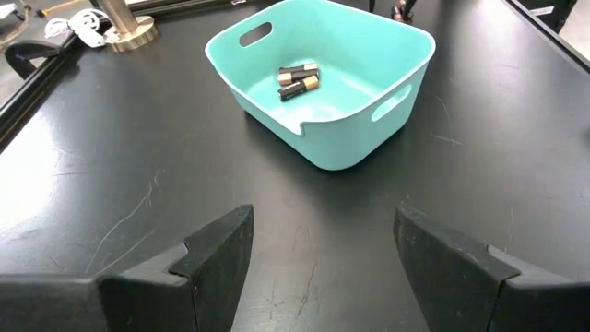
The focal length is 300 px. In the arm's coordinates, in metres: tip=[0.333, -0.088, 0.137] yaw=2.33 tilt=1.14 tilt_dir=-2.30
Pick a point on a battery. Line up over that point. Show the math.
Battery: at (306, 84)
Going straight down, the gripper lands: below the image
Offset right in the image ≈ -0.018 m
Offset up in the image ≈ 0.298 m
Image right, in the arm's axes = (cos(yaw), sin(yaw)) = (cos(2.33), sin(2.33)) = (-0.688, 0.725)
Image up, in the arm's axes = (-sin(yaw), cos(yaw)) = (-0.725, -0.688)
Move = offset right · image right + offset up · image up = -0.018 · (-0.688, 0.725) + 0.298 · (-0.725, -0.688) = (-0.204, -0.218) m
New position = tip + move = (0.333, -0.088) + (-0.204, -0.218) = (0.129, -0.306) m
Length of the move = √((-0.204)² + (-0.218)²) = 0.299 m
Lined up before moving (within 0.02 m)? 0.299 ≥ 0.02, so no
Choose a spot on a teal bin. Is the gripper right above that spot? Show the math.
Teal bin: at (370, 51)
Going straight down, the gripper lands: below the image
Offset right in the image ≈ 0.065 m
Offset up in the image ≈ 0.292 m
Image right, in the arm's axes = (cos(yaw), sin(yaw)) = (cos(2.33), sin(2.33)) = (-0.688, 0.725)
Image up, in the arm's axes = (-sin(yaw), cos(yaw)) = (-0.725, -0.688)
Move = offset right · image right + offset up · image up = 0.065 · (-0.688, 0.725) + 0.292 · (-0.725, -0.688) = (-0.256, -0.154) m
New position = tip + move = (0.333, -0.088) + (-0.256, -0.154) = (0.077, -0.242) m
Length of the move = √((-0.256)² + (-0.154)²) = 0.299 m
Lined up (within 0.02 m)? 0.299 ≥ 0.02, so no
